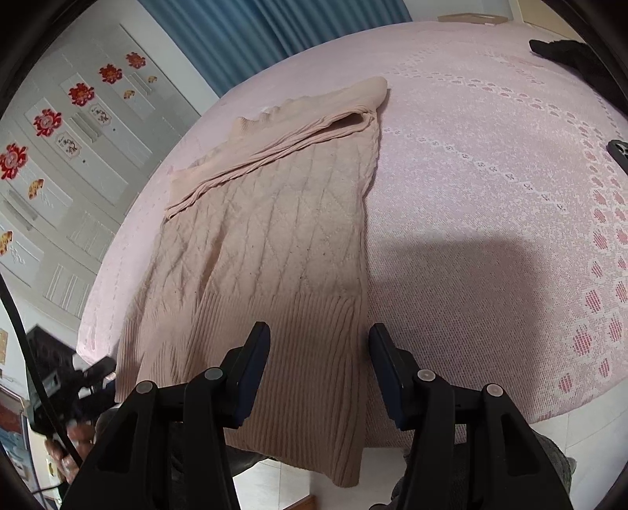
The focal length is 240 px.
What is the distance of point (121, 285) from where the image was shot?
1.202 feet

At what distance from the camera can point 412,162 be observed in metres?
0.183

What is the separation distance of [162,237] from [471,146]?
1.339 feet

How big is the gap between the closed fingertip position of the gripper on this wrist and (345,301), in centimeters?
2.3

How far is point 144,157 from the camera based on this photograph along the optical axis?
55.32 inches

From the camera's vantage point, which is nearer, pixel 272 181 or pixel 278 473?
pixel 272 181

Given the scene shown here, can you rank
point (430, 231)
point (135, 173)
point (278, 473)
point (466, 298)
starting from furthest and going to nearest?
point (135, 173) → point (278, 473) → point (430, 231) → point (466, 298)

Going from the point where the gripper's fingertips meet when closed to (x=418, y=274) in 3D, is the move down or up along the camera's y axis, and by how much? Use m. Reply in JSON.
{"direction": "up", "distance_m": 0.033}

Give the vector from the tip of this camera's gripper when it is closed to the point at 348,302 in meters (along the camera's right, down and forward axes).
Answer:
(0.016, -0.017, 0.005)

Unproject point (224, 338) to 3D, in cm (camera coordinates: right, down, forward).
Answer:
(-6.5, 4.9, 15.5)

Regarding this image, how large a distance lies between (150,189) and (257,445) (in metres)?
0.882

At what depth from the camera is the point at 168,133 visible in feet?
5.326

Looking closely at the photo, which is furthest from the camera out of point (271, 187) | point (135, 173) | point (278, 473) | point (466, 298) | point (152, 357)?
point (135, 173)

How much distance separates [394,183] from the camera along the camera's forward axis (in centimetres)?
17.9

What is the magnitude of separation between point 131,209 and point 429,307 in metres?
0.996

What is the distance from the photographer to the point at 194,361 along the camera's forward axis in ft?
0.498

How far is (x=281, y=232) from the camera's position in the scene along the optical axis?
186 millimetres

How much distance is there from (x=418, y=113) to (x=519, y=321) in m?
0.243

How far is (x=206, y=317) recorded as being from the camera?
0.557ft

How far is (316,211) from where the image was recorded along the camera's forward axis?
0.602 ft

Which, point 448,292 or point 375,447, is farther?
point 448,292

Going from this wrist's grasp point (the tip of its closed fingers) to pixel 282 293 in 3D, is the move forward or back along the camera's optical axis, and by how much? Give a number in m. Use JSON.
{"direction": "forward", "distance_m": 0.025}

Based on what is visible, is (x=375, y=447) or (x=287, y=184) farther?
(x=287, y=184)

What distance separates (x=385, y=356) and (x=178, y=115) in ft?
8.575

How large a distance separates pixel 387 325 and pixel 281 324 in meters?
0.062

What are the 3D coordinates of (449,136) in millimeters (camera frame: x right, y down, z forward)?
(125, -124, 182)

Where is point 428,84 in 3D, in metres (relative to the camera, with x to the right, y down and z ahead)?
(0.163, -0.270, 0.254)
